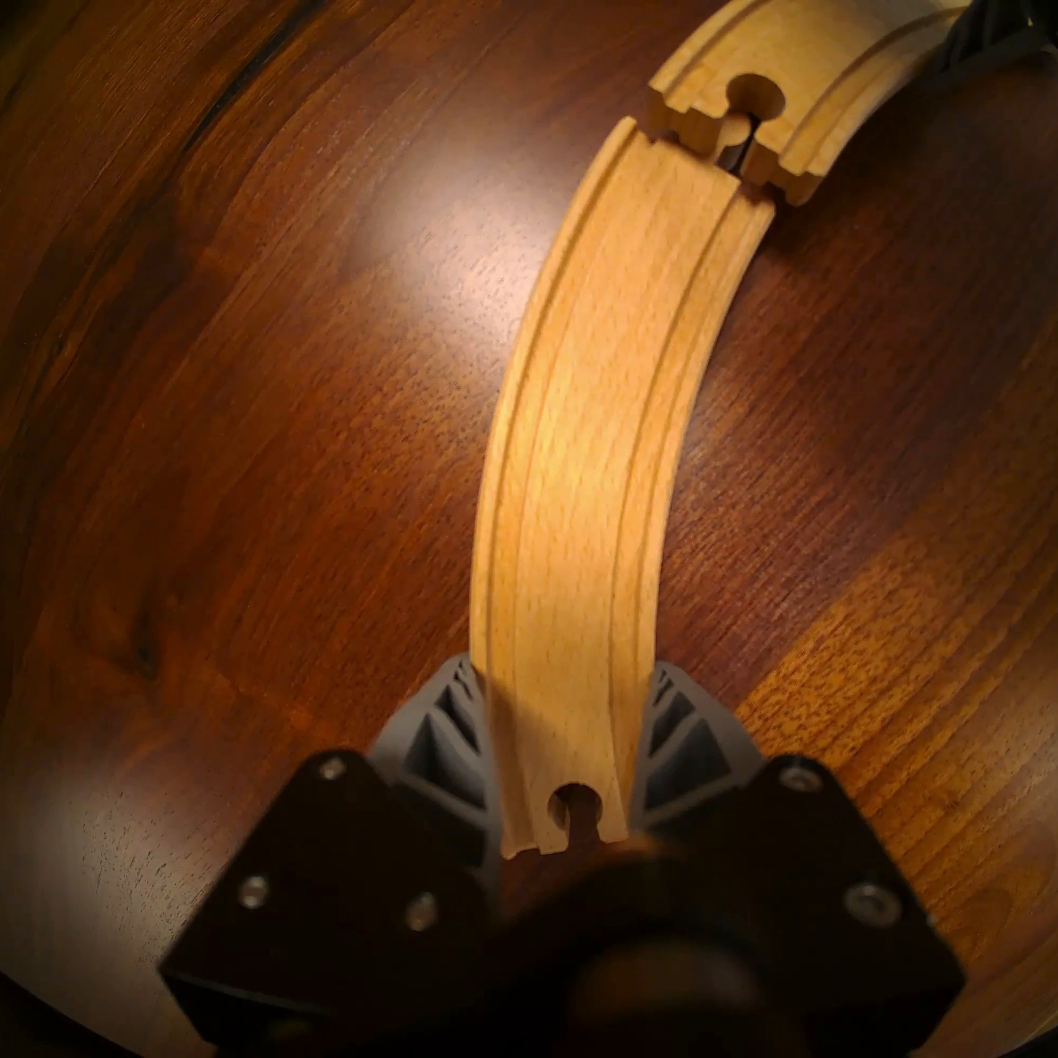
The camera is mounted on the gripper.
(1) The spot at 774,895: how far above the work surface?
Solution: 6.8 cm
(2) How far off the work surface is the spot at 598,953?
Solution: 7.4 cm
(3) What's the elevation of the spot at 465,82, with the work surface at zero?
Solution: 0.0 cm
